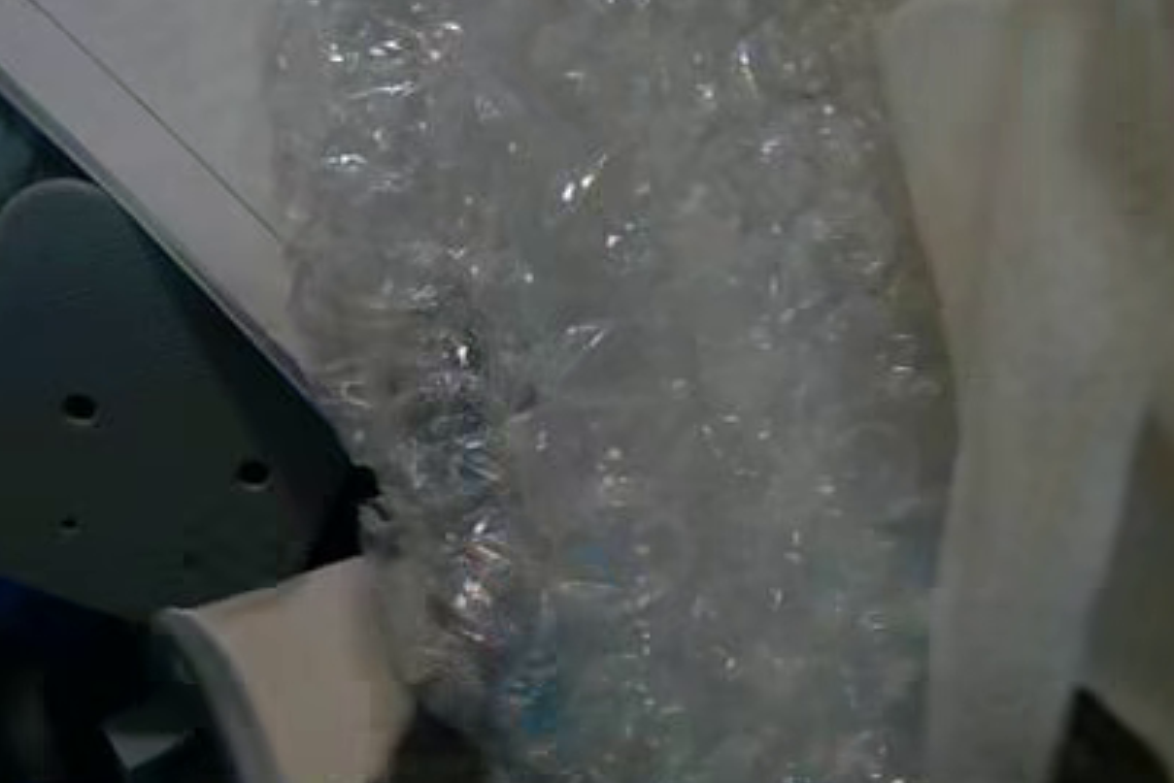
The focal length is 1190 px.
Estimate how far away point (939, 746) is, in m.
0.088
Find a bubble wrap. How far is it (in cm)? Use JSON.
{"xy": [613, 301], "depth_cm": 9.1}
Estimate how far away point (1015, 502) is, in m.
0.092
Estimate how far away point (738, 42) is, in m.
0.108
